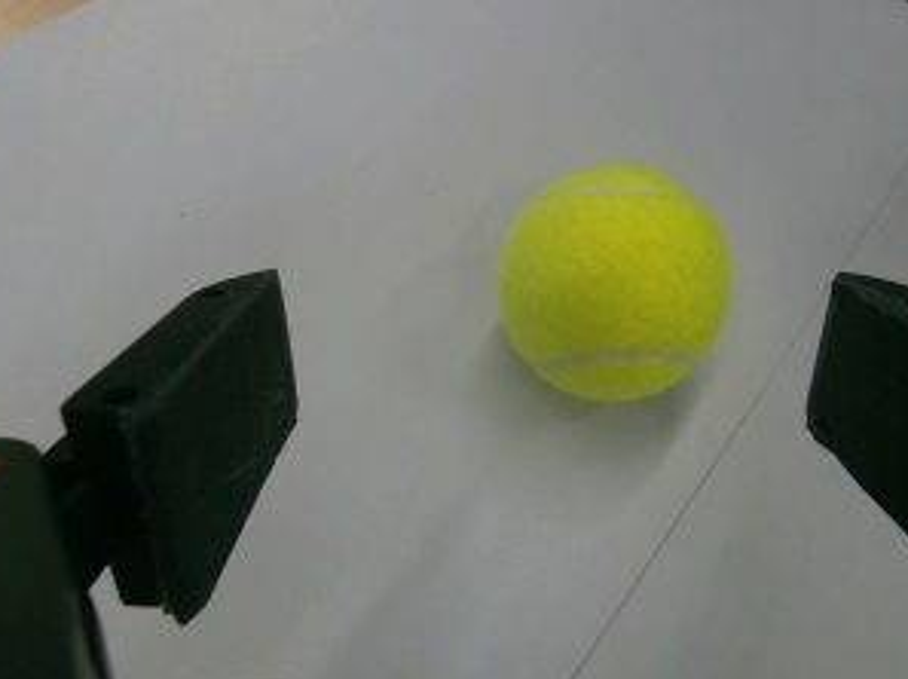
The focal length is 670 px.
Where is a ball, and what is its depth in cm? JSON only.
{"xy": [612, 282], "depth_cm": 16.4}
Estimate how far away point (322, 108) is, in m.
0.256
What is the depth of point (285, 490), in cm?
18.4
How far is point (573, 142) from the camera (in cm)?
26.8
